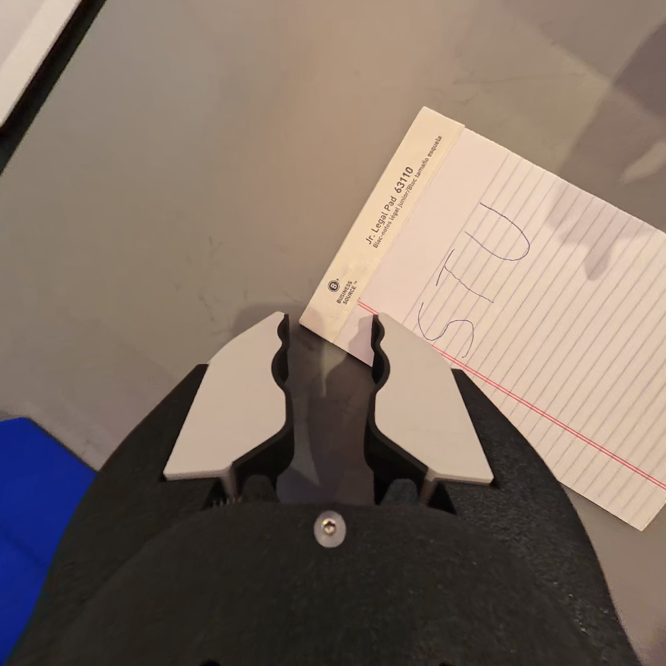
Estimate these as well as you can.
1. quick q: the point at (210, 135) farther from cam than the point at (358, 646)?
yes
2. Find how much deeper the point at (187, 74) is than the point at (354, 616) in this image.
116 millimeters
3. Estimate the camera's range to the point at (486, 281).
145 millimeters
4. Guess how far the point at (263, 22) is from the lens.
151 millimeters
5. Quick one: depth of the point at (404, 309)?
150 millimeters
6. The point at (187, 74) to the point at (210, 135), how far?
36 millimeters
